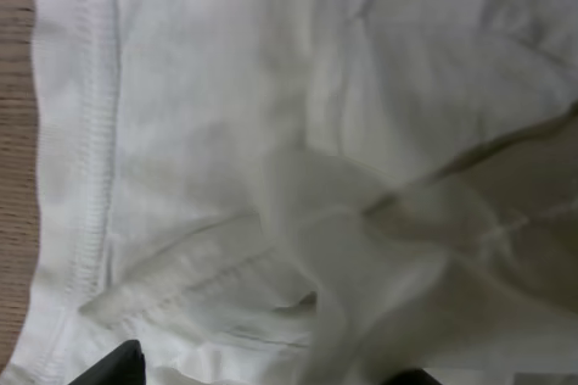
**Could you work out the full three-part move from my fingertips to the white garment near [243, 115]?
Options: left by 0.004 meters, up by 0.051 meters, forward by 0.038 meters | left by 0.004 meters, down by 0.051 meters, forward by 0.038 meters**
left by 0.004 meters, up by 0.051 meters, forward by 0.038 meters

